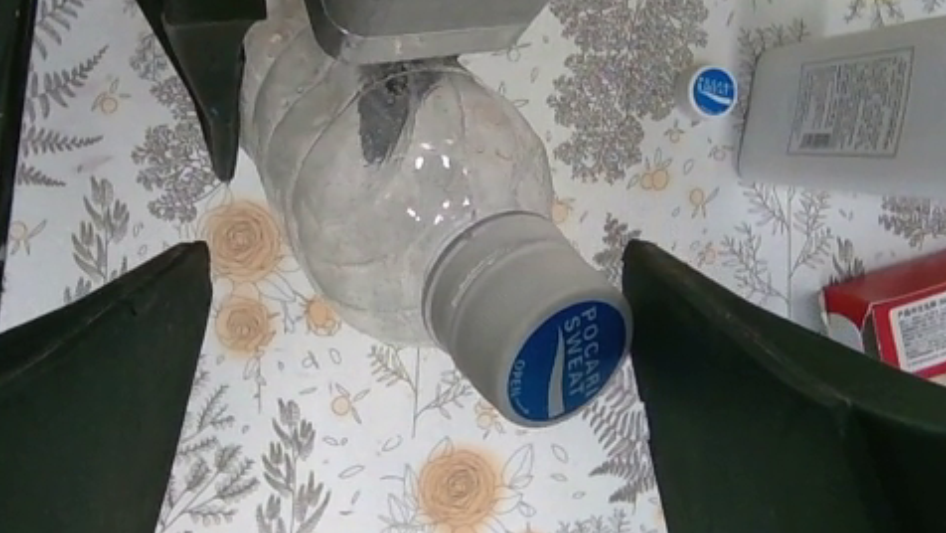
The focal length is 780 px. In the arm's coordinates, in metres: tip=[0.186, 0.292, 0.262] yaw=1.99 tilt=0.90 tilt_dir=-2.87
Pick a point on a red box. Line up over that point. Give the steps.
Red box: pixel (943, 311)
Spot straight below the gripper: (412, 260)
Gap right in the picture ~ 0.319 m
Gap up in the picture ~ -0.058 m
Picture right, in the arm's axes = (cos(yaw), sin(yaw)) = (cos(1.99), sin(1.99)) = (-0.407, 0.913)
Picture up, in the arm's axes = (-sin(yaw), cos(yaw)) = (-0.913, -0.407)
Move = gap right * picture right + gap up * picture up = 0.319 * (-0.407, 0.913) + (-0.058) * (-0.913, -0.407) = (-0.077, 0.315) m
Target = tip + move = (0.186, 0.292) + (-0.077, 0.315) = (0.109, 0.607) m
Distance to move = sqrt((-0.077)**2 + 0.315**2) = 0.324 m
Lined up to begin with (within 0.02 m)? 0.324 >= 0.02, so no
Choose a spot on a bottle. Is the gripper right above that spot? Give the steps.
Bottle: pixel (933, 106)
Spot straight below the gripper: (412, 260)
Gap right in the picture ~ 0.226 m
Gap up in the picture ~ 0.042 m
Picture right, in the arm's axes = (cos(yaw), sin(yaw)) = (cos(1.99), sin(1.99)) = (-0.407, 0.913)
Picture up, in the arm's axes = (-sin(yaw), cos(yaw)) = (-0.913, -0.407)
Move = gap right * picture right + gap up * picture up = 0.226 * (-0.407, 0.913) + 0.042 * (-0.913, -0.407) = (-0.130, 0.189) m
Target = tip + move = (0.186, 0.292) + (-0.130, 0.189) = (0.056, 0.481) m
Distance to move = sqrt((-0.130)**2 + 0.189**2) = 0.229 m
Lined up (within 0.02 m)? 0.229 >= 0.02, so no
